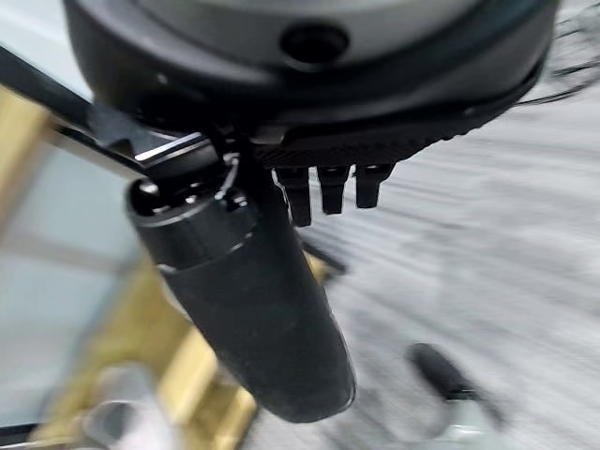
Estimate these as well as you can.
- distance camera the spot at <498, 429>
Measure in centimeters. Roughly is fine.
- 47 centimeters
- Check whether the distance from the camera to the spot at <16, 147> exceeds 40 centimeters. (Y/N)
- N
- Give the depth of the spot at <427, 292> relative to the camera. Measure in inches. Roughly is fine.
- 25 inches
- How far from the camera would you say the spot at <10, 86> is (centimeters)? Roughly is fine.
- 19 centimeters
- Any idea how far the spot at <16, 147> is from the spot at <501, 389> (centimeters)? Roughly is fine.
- 74 centimeters
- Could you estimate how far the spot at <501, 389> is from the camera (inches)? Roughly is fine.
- 19 inches
